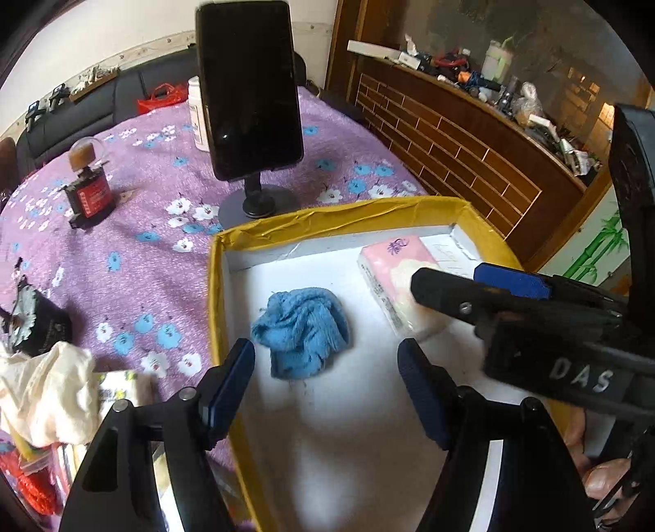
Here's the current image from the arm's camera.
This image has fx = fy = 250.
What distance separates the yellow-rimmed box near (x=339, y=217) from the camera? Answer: Approx. 7.5 inches
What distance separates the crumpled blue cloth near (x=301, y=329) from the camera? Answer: Approx. 5.4 inches
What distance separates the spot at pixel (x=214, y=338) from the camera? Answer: Approx. 4.9 inches
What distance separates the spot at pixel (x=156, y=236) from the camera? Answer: Approx. 7.9 inches
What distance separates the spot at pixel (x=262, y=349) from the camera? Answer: Approx. 6.3 inches
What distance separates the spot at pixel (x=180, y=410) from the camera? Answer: Approx. 2.4 inches
